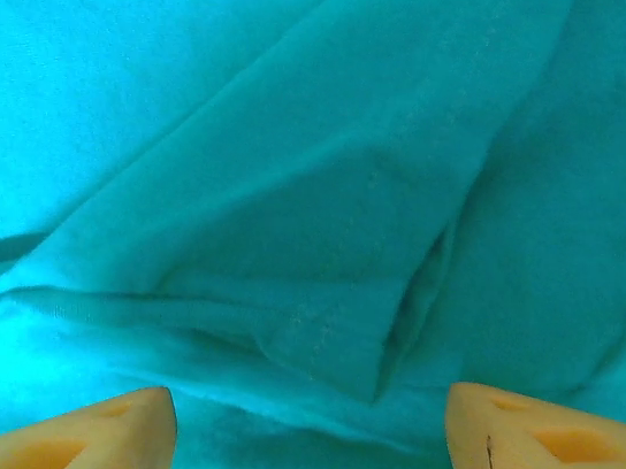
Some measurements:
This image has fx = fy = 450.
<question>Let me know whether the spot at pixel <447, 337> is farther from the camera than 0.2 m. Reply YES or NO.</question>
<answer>NO</answer>
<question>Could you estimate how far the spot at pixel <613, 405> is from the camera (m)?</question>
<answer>0.103 m</answer>
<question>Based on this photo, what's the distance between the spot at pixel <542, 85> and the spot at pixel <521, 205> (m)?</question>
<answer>0.025 m</answer>
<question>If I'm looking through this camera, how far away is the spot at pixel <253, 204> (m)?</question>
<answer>0.096 m</answer>
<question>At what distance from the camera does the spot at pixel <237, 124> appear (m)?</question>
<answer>0.096 m</answer>
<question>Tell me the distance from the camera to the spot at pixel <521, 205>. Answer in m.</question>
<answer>0.100 m</answer>
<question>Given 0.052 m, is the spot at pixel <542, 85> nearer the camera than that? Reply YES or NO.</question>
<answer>NO</answer>
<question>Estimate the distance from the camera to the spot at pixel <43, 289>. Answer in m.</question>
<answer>0.102 m</answer>
